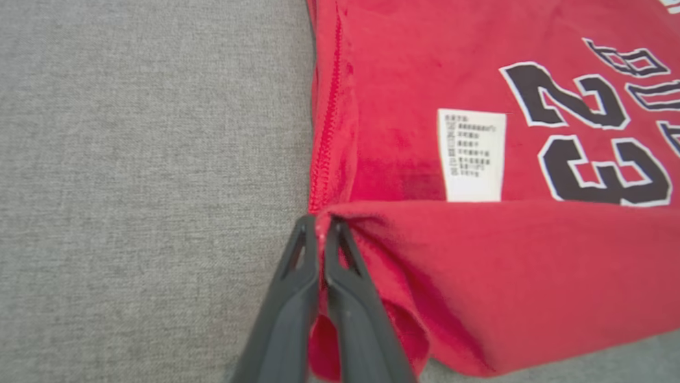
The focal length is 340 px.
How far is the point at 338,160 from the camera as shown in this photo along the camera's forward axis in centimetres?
14.7

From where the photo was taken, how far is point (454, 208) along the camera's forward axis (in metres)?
0.130

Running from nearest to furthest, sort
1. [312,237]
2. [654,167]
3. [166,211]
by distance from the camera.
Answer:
[312,237], [166,211], [654,167]

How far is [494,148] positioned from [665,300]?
0.333ft

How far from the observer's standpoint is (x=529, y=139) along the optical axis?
0.576ft

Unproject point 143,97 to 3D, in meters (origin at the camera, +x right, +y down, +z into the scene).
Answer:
(-0.089, -0.043, 0.149)

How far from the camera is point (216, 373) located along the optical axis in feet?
0.363

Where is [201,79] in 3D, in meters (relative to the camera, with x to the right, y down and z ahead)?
(-0.066, -0.054, 0.160)

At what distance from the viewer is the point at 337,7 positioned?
0.604ft

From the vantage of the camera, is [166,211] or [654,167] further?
[654,167]

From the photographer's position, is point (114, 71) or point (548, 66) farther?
point (548, 66)

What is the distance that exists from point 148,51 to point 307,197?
0.110 metres

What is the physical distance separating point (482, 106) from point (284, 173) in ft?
0.375

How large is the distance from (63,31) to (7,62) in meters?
0.029

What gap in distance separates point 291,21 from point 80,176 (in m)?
0.133

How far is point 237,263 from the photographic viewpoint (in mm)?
126

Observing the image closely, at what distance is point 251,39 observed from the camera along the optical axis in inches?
7.00

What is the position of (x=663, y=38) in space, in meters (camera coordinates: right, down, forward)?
(0.244, -0.115, 0.247)

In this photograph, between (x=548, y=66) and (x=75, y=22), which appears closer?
(x=75, y=22)

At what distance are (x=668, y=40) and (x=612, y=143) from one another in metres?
0.140

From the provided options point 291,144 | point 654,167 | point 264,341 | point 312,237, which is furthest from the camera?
point 654,167

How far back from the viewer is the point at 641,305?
5.61 inches

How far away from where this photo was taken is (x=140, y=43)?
0.537ft
